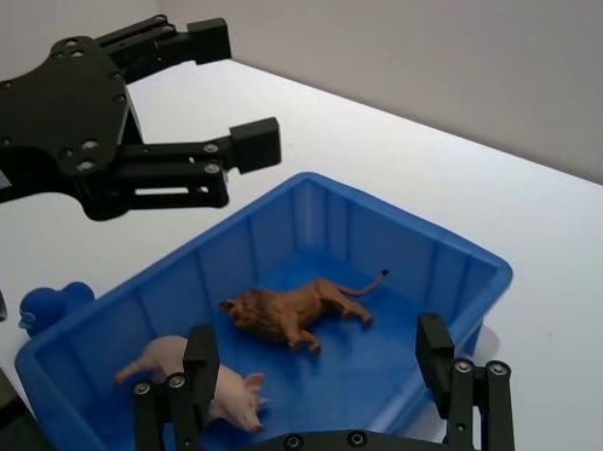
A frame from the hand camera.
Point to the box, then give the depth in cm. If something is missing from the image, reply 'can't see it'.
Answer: (282, 212), 37.6 centimetres
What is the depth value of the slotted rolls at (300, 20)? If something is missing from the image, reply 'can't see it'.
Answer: can't see it
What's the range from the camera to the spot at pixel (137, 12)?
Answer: Approximately 83.6 centimetres.
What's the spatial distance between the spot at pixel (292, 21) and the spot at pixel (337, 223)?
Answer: Approximately 40.4 centimetres.
